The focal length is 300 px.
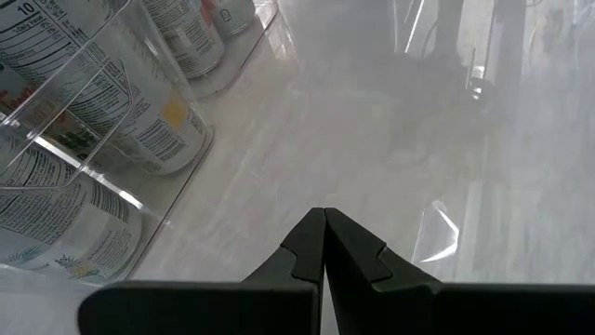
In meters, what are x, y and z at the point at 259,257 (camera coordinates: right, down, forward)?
(-0.023, 0.050, 0.173)

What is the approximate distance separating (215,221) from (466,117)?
6.74 inches

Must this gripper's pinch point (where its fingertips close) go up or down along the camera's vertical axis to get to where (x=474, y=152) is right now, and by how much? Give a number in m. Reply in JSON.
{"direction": "up", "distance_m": 0.029}

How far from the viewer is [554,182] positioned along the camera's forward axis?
5.94 inches

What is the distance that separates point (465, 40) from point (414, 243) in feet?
0.532

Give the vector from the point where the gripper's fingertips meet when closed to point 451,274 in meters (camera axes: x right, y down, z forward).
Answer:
(0.062, 0.030, 0.032)

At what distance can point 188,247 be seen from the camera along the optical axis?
0.190 m

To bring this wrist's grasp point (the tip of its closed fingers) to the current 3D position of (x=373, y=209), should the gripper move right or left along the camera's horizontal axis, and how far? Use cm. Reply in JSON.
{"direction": "right", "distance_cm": 3.1}

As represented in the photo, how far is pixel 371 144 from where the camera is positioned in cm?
19.4

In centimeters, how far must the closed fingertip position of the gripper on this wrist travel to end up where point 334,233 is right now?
2.5

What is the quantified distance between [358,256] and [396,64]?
0.195 meters

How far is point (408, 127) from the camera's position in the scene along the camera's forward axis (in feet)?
0.634

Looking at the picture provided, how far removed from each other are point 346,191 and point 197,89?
175 millimetres

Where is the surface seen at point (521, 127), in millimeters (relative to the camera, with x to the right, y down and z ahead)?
(128, -25, 172)

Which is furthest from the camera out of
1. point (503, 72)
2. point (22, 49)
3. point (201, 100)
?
point (201, 100)

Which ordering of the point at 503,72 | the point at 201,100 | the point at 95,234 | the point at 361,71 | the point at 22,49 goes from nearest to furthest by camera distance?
the point at 22,49
the point at 95,234
the point at 503,72
the point at 361,71
the point at 201,100

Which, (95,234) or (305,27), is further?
(305,27)

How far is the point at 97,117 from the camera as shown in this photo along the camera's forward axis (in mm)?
166

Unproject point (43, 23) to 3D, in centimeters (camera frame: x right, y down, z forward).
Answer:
(-11.5, -6.5, 13.3)

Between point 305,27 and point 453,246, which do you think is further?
point 305,27

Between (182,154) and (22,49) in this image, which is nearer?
(22,49)

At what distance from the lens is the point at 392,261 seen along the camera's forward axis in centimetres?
6.6

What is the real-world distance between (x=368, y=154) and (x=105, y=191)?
162mm

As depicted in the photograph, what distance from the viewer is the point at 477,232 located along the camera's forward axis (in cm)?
14.9

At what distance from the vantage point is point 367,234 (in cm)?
8.2

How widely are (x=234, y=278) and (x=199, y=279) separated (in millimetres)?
23

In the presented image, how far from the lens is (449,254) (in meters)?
0.147
